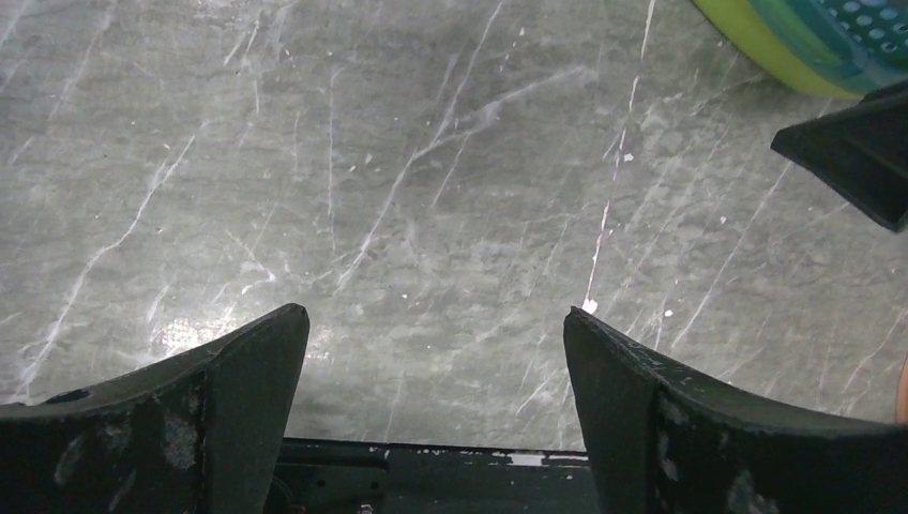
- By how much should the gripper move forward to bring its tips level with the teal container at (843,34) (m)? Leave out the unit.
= 0.219
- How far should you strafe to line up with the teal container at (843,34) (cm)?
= right: 25.4
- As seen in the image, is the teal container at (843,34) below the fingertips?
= no
